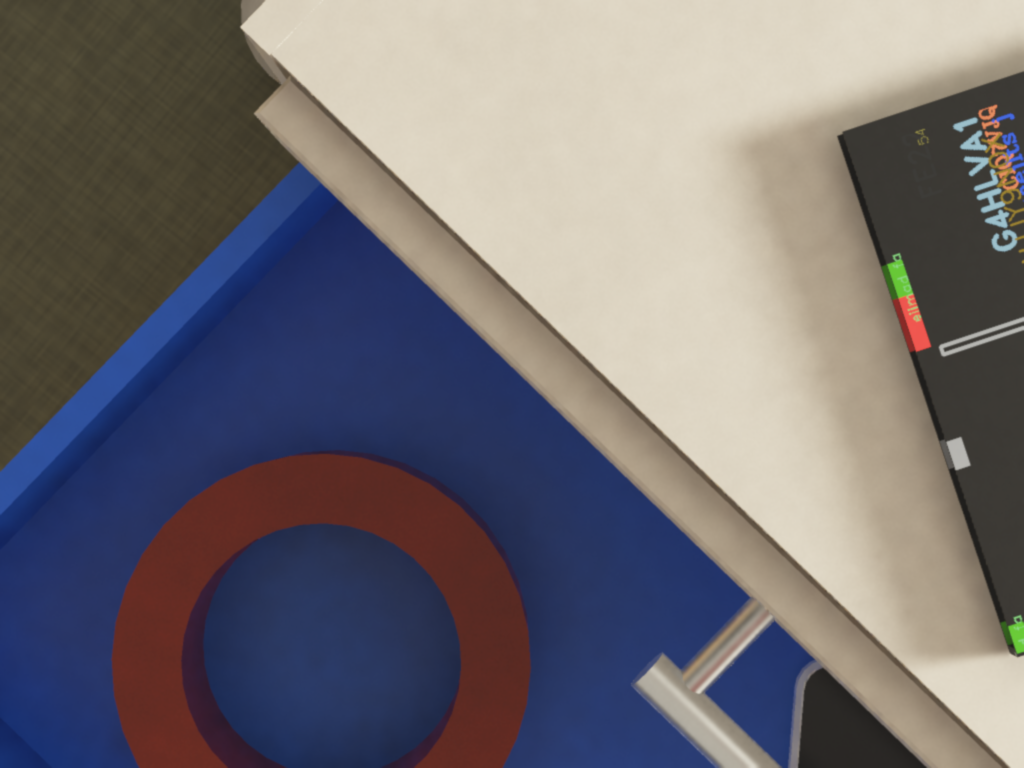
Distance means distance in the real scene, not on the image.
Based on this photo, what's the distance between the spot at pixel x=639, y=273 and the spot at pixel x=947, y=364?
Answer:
The direct distance between the spot at pixel x=639, y=273 and the spot at pixel x=947, y=364 works out to 7.0 cm.
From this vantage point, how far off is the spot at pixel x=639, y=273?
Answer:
The picture puts the spot at pixel x=639, y=273 at a depth of 54.3 cm.
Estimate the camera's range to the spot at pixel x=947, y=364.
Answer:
The spot at pixel x=947, y=364 has a depth from the camera of 53.3 cm.
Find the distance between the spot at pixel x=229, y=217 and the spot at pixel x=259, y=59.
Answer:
Measured in 3D, the distance from the spot at pixel x=229, y=217 to the spot at pixel x=259, y=59 is 7.3 cm.
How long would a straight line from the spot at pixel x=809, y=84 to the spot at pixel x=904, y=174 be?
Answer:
The segment joining the spot at pixel x=809, y=84 and the spot at pixel x=904, y=174 has a length of 3.0 cm.
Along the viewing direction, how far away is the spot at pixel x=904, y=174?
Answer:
Along the camera's viewing axis, the spot at pixel x=904, y=174 is 53.3 cm out.
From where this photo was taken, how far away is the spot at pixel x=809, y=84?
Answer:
The camera is separated from the spot at pixel x=809, y=84 by 54.3 cm.
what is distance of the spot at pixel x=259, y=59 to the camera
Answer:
Along the camera's viewing axis, the spot at pixel x=259, y=59 is 95.5 cm out.
